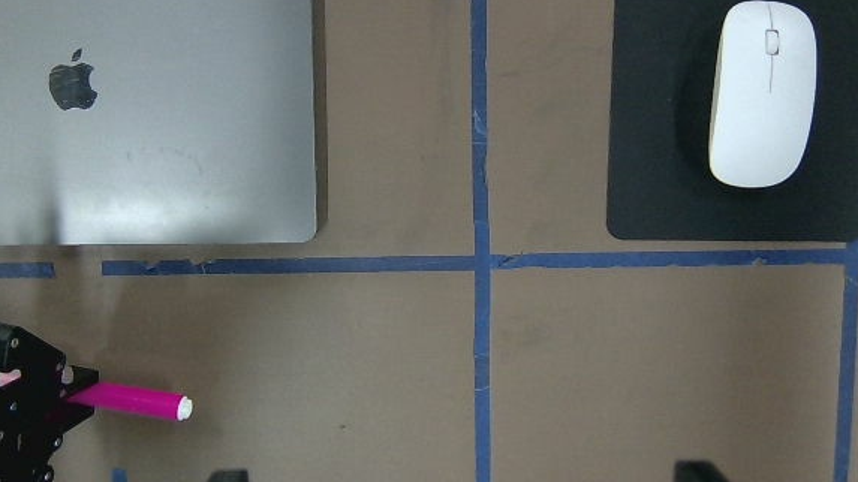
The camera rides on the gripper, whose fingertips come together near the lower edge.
Measured in the wrist cam image, the mouse's vertical distance from the end effector's aim line is 10.9 cm up.
